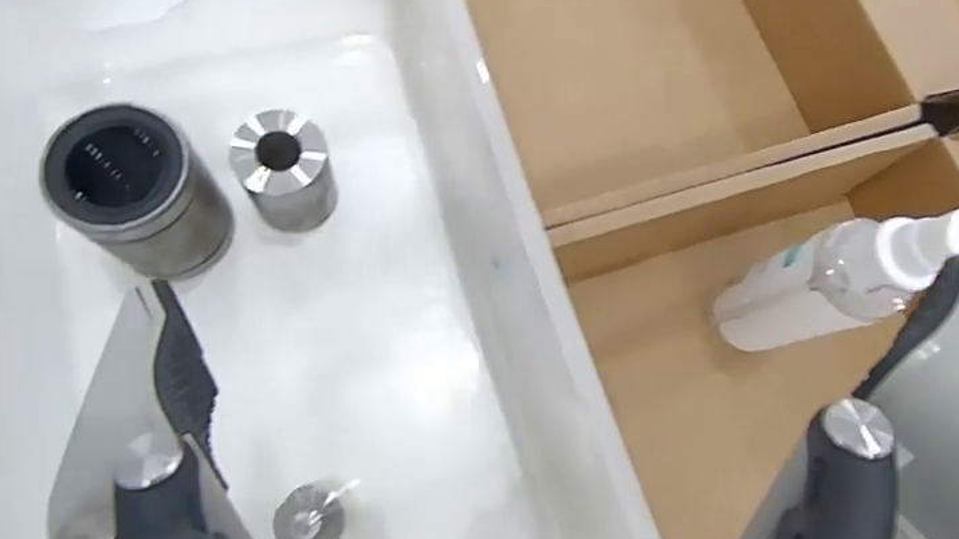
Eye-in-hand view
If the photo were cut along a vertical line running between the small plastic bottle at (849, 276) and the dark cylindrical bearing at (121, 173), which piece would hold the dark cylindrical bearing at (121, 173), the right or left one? left
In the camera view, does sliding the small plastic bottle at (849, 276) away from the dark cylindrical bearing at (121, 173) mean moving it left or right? right
